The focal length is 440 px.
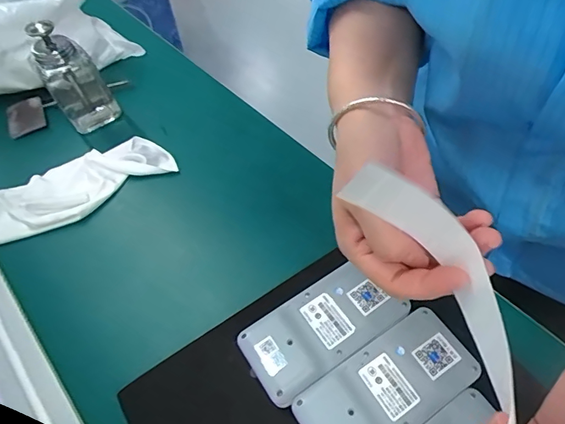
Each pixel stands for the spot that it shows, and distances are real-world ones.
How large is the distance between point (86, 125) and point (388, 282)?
408mm

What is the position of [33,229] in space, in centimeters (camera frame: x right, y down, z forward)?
(-22.7, 1.6, 43.3)

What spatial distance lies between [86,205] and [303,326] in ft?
0.821

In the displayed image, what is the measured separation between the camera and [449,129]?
0.992ft

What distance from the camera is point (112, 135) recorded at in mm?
517

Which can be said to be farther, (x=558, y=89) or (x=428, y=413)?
(x=428, y=413)

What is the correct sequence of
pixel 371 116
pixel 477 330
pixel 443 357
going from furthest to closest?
pixel 443 357 > pixel 371 116 > pixel 477 330

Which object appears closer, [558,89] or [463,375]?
[558,89]

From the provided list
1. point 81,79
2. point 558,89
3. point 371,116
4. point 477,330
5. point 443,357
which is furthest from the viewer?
point 81,79

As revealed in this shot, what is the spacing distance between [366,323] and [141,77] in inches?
16.68

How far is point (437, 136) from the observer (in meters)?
0.308

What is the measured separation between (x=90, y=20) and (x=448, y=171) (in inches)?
19.04

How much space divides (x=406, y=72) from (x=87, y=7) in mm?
427

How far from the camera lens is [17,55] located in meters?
0.507

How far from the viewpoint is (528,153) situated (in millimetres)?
281

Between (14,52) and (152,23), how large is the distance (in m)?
0.878

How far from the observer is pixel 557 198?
0.280 m

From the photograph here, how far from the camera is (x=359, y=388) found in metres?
0.295

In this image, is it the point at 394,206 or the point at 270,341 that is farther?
the point at 270,341

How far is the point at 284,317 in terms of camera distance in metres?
0.332

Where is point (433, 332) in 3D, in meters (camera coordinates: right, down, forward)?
(0.110, 0.087, 0.309)

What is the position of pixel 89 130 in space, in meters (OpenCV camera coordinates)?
(-0.214, -0.092, 0.519)

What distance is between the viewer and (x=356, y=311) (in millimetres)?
328
